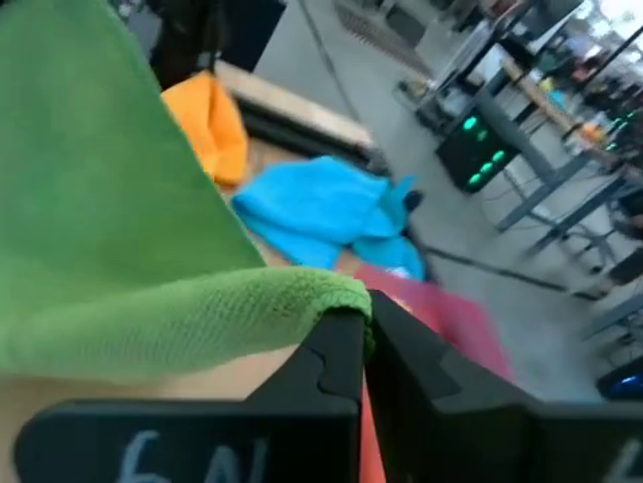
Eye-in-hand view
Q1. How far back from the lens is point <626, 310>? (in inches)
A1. 110.9 inches, roughly.

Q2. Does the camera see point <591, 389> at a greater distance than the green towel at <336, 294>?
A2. yes

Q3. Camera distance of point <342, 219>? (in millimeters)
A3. Close to 543 millimeters.

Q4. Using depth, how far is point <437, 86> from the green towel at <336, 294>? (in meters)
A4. 4.706 meters or so.

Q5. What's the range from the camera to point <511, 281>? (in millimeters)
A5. 2870 millimeters, roughly.

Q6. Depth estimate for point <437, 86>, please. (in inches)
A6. Maybe 172.4 inches.

